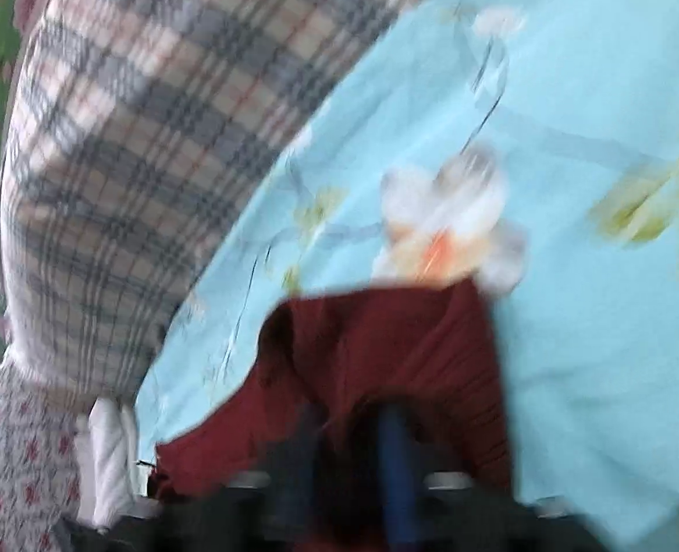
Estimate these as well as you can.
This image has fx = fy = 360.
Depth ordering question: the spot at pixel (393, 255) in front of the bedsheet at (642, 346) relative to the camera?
no
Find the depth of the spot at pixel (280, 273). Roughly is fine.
It's about 29 centimetres away.
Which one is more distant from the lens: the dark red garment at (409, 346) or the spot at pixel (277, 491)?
the dark red garment at (409, 346)
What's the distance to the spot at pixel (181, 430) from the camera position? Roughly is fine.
39 centimetres, roughly.
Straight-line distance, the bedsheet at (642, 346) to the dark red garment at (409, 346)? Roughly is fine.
10 centimetres
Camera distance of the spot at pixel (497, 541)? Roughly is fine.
Depth: 5 centimetres.
